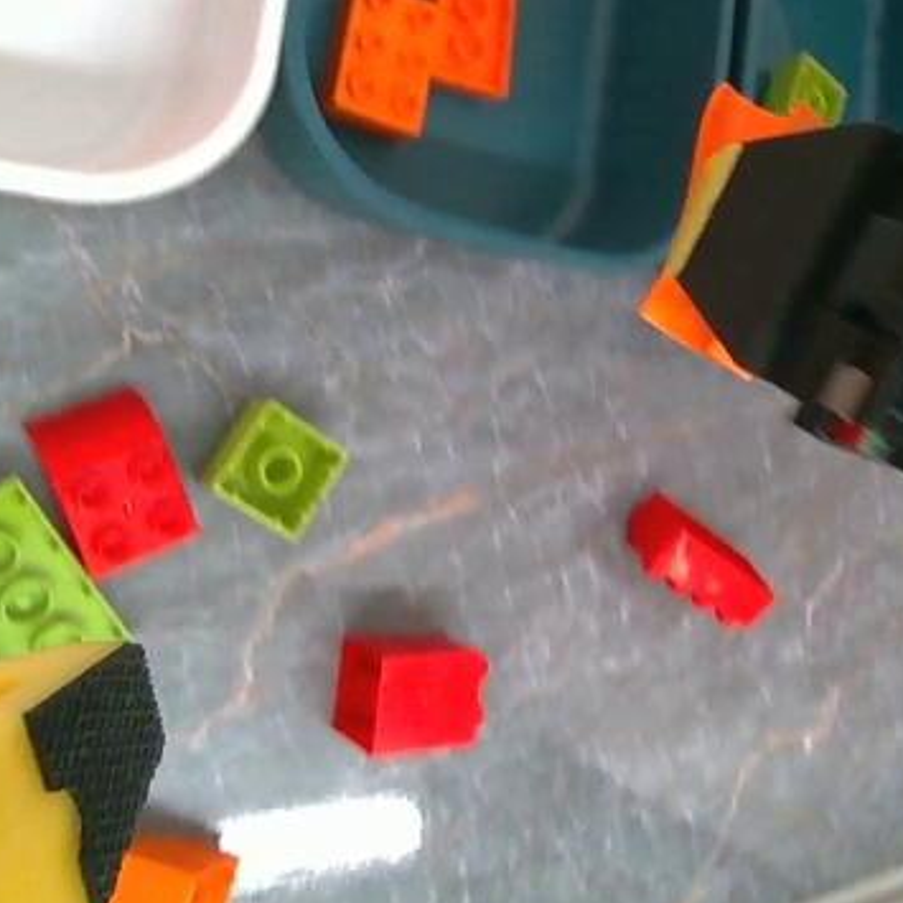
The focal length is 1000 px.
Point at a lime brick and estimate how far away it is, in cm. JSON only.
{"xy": [273, 466], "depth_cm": 31.4}
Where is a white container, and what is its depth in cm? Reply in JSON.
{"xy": [77, 47], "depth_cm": 29.7}
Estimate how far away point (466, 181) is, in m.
0.378
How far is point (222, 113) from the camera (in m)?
0.267
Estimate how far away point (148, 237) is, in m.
0.311
